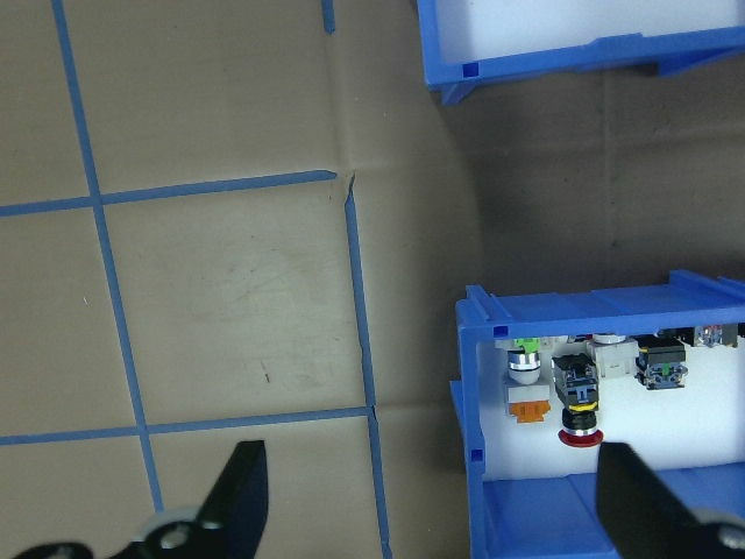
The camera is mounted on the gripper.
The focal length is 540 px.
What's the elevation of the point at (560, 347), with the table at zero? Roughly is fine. 4 cm
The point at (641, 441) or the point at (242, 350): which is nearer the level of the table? the point at (242, 350)
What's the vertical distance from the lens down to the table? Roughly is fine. 51 cm
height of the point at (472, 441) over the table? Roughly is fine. 14 cm
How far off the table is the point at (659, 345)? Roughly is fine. 6 cm
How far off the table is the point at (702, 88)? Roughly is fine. 0 cm
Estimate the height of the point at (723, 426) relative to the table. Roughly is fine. 2 cm
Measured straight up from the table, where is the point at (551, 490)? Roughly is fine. 5 cm
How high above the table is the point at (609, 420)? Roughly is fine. 2 cm
